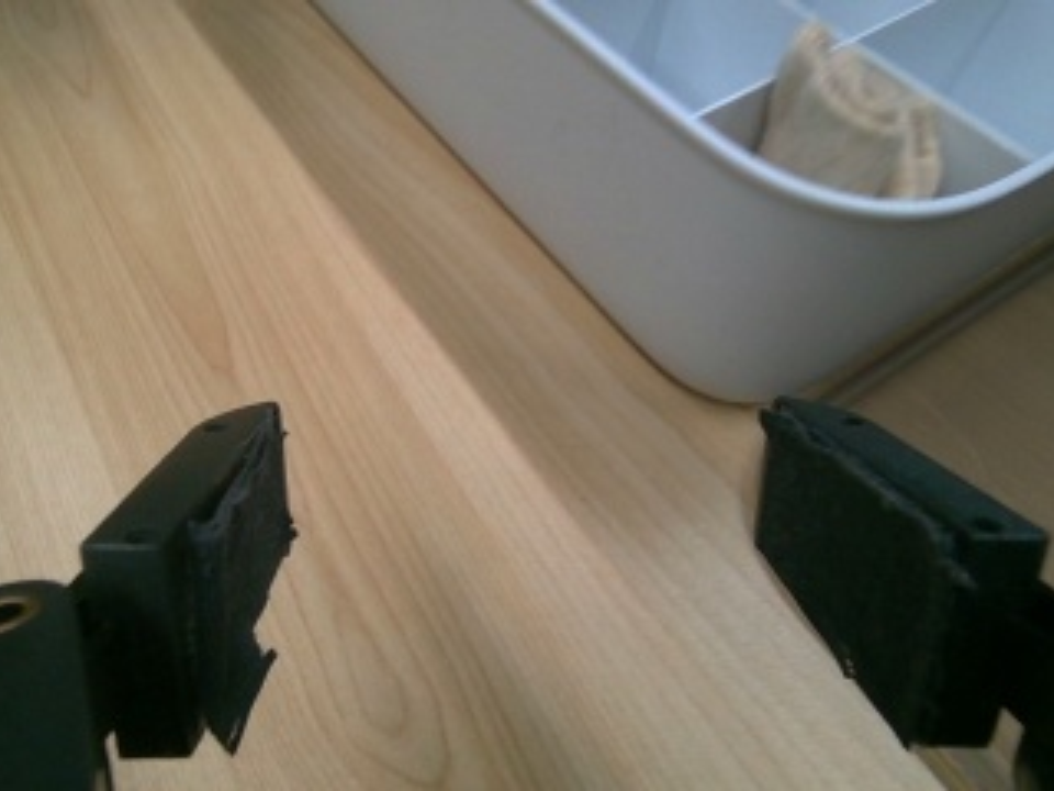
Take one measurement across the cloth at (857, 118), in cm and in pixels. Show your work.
True span ≈ 4.4 cm
Endpoints: (774, 83), (944, 156)
Span in pixels = √((944 - 774)² + (156 - 83)²) = 185 px
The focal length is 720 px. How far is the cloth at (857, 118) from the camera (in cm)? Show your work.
Depth = focal length × true span / span in pixels = 720 × 4.4 / 185 = 17.1 cm
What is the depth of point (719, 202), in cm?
13.7
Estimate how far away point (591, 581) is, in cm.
17.0
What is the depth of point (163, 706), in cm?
6.6
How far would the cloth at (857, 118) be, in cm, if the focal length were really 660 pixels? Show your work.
Depth = focal length × true span / span in pixels = 660 × 4.4 / 185 = 15.7 cm
